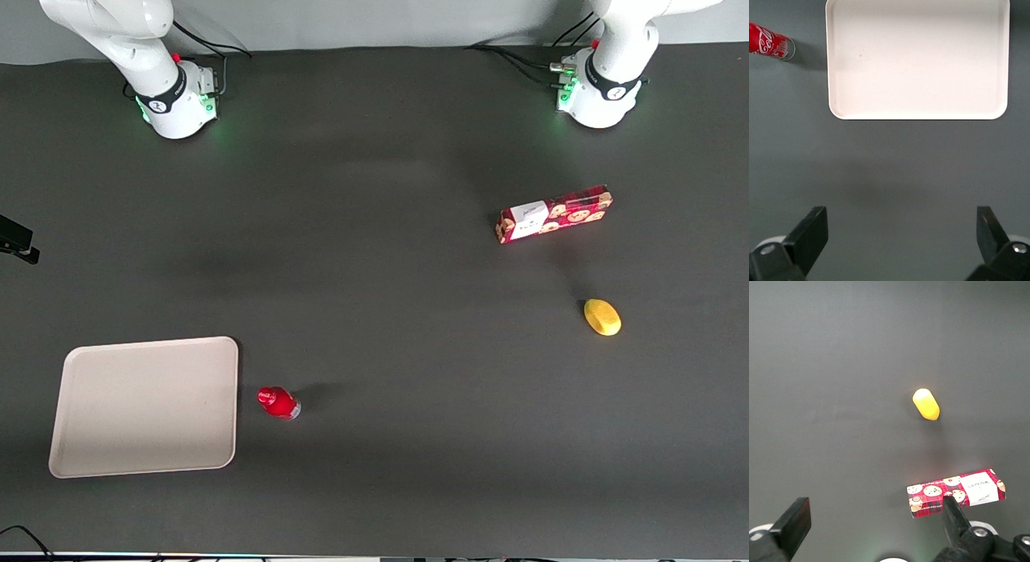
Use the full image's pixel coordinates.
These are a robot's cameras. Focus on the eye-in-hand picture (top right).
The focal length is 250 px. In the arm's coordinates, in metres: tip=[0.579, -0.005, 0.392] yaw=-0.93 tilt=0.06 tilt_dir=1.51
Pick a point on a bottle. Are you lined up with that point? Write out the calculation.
Bottle: pixel (751, 38)
Where the gripper would land: (921, 132)
Gap right in the image: about -0.284 m
Gap up in the image: about 0.182 m
Image right, in the arm's axes = (cos(yaw), sin(yaw)) = (cos(-0.93), sin(-0.93)) = (0.598, -0.802)
Image up, in the arm's axes = (-sin(yaw), cos(yaw)) = (0.802, 0.598)
Move = gap right * image right + gap up * image up = -0.284 * (0.598, -0.802) + 0.182 * (0.802, 0.598) = (-0.024, 0.337) m
New position = tip + move = (0.579, -0.005) + (-0.024, 0.337) = (0.555, 0.332) m
Distance to move = sqrt((-0.024)^2 + 0.337^2) = 0.338 m
Lined up (within 0.02 m)? 0.338 >= 0.02, so no
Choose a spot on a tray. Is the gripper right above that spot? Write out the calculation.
Tray: pixel (918, 54)
Where the gripper would land: (921, 132)
Gap right in the image: about -0.004 m
Gap up in the image: about 0.164 m
Image right, in the arm's axes = (cos(yaw), sin(yaw)) = (cos(-0.93), sin(-0.93)) = (0.598, -0.802)
Image up, in the arm's axes = (-sin(yaw), cos(yaw)) = (0.802, 0.598)
Move = gap right * image right + gap up * image up = -0.004 * (0.598, -0.802) + 0.164 * (0.802, 0.598) = (0.129, 0.101) m
New position = tip + move = (0.579, -0.005) + (0.129, 0.101) = (0.708, 0.096) m
Distance to move = sqrt(0.129^2 + 0.101^2) = 0.164 m
Lined up (within 0.02 m)? 0.164 >= 0.02, so no
